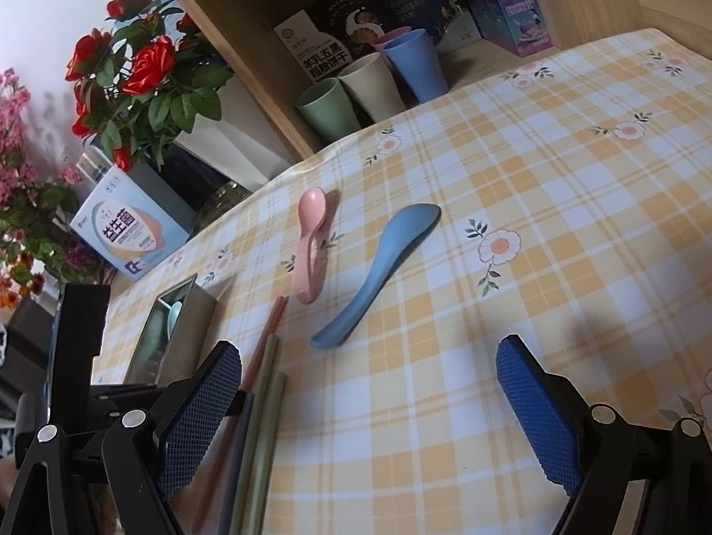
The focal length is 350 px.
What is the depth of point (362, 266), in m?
0.287
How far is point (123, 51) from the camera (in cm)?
35.4
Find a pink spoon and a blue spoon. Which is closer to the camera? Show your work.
Pink spoon: at (312, 205), depth ≈ 37.0 cm
Blue spoon: at (416, 221), depth ≈ 26.6 cm
Depths: 26.6 < 37.0
Closer: blue spoon
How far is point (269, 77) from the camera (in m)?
0.418
